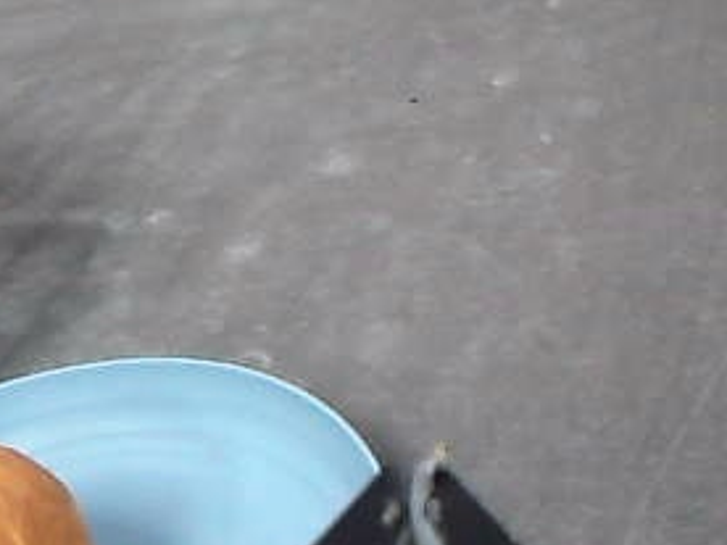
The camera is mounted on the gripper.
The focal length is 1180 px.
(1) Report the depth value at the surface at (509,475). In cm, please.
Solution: 31.0
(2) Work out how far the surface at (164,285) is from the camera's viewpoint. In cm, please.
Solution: 43.6
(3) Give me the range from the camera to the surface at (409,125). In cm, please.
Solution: 49.8
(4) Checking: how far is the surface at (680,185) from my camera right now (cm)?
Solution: 40.6
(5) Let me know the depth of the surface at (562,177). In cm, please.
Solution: 43.1
